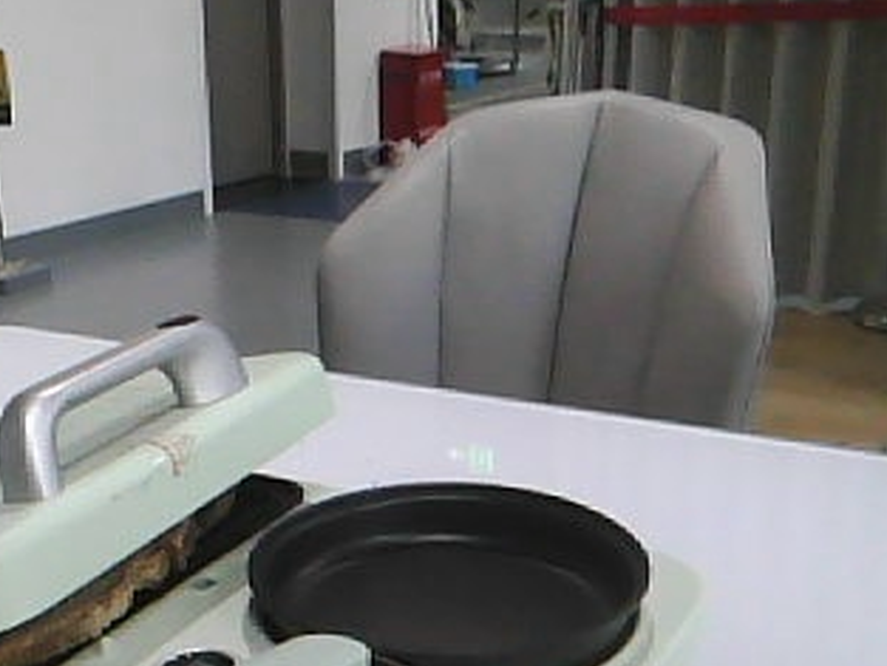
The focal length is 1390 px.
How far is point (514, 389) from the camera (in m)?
1.488
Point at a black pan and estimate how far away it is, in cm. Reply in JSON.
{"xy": [483, 590], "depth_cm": 59.7}
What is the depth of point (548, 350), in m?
1.472
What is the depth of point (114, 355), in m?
0.564
